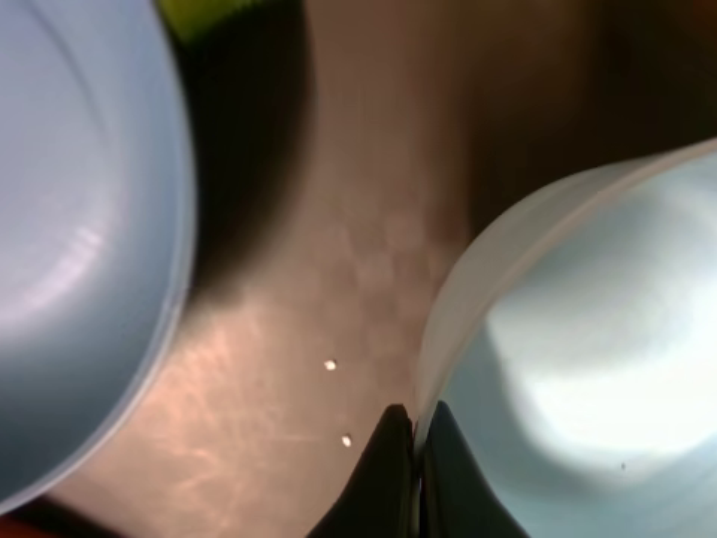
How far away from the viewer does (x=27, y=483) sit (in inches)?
5.32

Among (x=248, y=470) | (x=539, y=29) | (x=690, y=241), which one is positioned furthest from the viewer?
(x=248, y=470)

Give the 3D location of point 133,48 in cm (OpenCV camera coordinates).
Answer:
(-6.4, -6.3, 14.4)

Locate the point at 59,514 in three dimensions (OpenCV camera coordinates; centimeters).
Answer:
(-11.5, 9.5, 19.8)

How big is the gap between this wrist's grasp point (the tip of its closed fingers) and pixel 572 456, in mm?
72

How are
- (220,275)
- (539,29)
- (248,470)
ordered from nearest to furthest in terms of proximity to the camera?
(539,29)
(220,275)
(248,470)

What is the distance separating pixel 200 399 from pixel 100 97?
105mm

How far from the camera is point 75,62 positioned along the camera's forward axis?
0.479 feet

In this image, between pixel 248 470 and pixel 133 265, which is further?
pixel 248 470

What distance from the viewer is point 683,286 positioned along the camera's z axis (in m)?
0.13

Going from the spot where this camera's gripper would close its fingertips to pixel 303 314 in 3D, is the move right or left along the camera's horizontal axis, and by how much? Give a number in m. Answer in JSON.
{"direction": "left", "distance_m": 0.027}

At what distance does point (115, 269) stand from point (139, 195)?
26 mm

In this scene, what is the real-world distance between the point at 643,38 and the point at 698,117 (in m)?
0.03

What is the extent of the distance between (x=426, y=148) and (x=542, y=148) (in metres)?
0.04

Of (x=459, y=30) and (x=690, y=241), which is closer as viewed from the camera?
(x=690, y=241)

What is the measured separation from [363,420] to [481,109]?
0.389 ft

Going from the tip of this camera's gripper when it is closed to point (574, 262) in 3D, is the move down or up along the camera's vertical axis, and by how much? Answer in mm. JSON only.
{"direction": "up", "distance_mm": 36}

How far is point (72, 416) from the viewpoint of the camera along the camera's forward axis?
0.473ft

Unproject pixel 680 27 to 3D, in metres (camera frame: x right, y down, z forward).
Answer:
(0.102, -0.076, 0.143)

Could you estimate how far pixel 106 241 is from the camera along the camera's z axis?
0.16 meters

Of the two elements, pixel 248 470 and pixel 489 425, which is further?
pixel 248 470

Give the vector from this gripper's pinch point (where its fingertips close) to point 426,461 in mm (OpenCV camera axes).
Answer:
(1, -7, -25)

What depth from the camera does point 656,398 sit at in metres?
0.14

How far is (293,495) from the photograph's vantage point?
0.19 m

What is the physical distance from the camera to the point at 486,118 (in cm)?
15.2

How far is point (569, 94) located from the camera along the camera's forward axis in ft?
0.49

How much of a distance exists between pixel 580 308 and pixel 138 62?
0.14 metres
